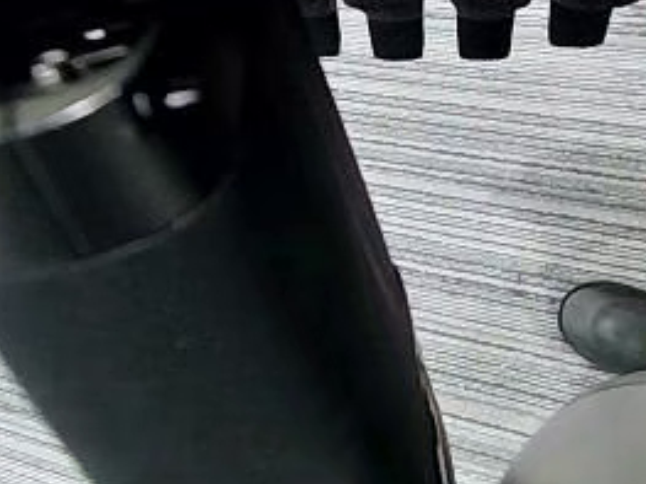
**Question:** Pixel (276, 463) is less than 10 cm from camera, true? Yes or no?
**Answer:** yes

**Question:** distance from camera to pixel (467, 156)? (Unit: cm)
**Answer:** Looks like 65.5 cm.

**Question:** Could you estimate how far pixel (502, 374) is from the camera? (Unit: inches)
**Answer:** Depth: 24.5 in.

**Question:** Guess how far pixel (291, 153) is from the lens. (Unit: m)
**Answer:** Approximately 0.068 m.

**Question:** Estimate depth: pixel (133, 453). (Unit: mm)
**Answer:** The camera is 75 mm from pixel (133, 453).

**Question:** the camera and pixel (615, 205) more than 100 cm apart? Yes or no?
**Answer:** no

